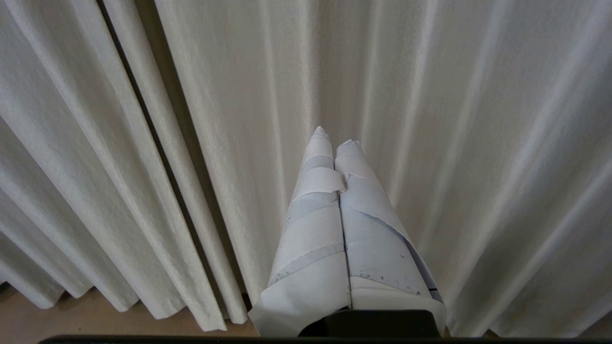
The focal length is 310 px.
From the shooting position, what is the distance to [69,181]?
660 millimetres

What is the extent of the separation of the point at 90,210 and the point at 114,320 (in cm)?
66.1

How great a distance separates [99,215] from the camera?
2.405 ft

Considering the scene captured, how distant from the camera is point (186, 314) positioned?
1.150 metres

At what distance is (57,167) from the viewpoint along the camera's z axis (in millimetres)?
635

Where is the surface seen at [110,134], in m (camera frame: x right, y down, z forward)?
(-0.343, -0.075, 0.534)

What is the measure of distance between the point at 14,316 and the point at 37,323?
114mm

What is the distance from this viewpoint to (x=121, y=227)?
2.553ft

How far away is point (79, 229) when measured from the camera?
33.89 inches

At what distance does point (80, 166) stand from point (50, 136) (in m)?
0.081

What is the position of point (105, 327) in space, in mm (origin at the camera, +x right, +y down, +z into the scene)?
(-745, 556, 1129)

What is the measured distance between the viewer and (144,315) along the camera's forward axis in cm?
115.2

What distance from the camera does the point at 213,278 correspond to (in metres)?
0.905

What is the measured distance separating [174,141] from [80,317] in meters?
1.032

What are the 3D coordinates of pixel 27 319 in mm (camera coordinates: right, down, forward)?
(-1066, 547, 1167)

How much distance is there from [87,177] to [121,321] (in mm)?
745

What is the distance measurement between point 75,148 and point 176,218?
0.815ft

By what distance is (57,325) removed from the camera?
1141 mm
